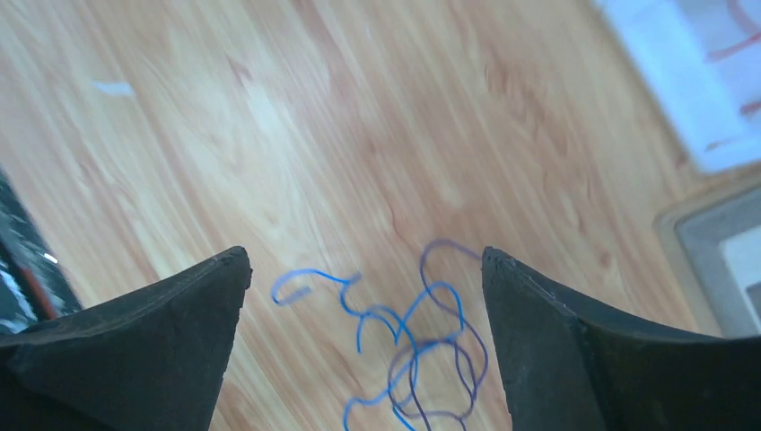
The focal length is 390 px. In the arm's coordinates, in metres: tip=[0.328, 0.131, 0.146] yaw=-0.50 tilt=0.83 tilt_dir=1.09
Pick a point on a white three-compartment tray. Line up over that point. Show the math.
White three-compartment tray: pixel (690, 39)
Where the gripper would land: (375, 230)
Gap right in the picture ≈ 0.180 m
Gap up in the picture ≈ 0.110 m
Picture right, in the arm's axes = (cos(yaw), sin(yaw)) = (cos(-0.50), sin(-0.50)) = (0.878, -0.479)
Picture up, in the arm's axes = (-sin(yaw), cos(yaw)) = (0.479, 0.878)
Move = gap right * picture right + gap up * picture up = 0.180 * (0.878, -0.479) + 0.110 * (0.479, 0.878) = (0.211, 0.010) m
New position = tip + move = (0.328, 0.131) + (0.211, 0.010) = (0.539, 0.141) m
Distance to move = sqrt(0.211^2 + 0.010^2) = 0.211 m
Lined up before the move (within 0.02 m)? 0.211 >= 0.02, so no
